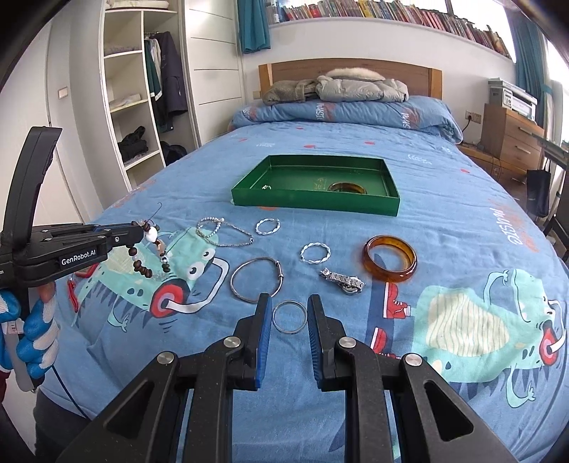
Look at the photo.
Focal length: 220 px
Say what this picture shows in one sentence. It shows a bedroom where bangles and other loops are spread over a blue bedspread in front of black gripper fingers.
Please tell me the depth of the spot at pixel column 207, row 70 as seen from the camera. 123.0 centimetres
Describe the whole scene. A bed with a blue patterned cover has a green container and several bracelets and ring-shaped items laid out on it. Black gripper parts come in from the left and bottom edges. Behind the bed are a wooden headboard, a row of books, and open shelving with hanging clothes.
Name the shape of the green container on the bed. Rectangular
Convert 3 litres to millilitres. 3000 millilitres
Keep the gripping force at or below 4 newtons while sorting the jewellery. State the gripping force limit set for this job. The gripping force limit is 4 newtons.
